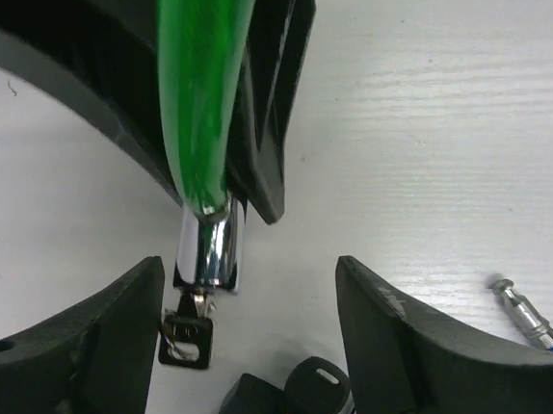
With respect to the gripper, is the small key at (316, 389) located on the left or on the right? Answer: Right.
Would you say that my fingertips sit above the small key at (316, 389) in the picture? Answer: Yes.
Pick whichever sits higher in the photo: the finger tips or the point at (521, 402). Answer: The finger tips.
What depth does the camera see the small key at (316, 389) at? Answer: 0.181 m.
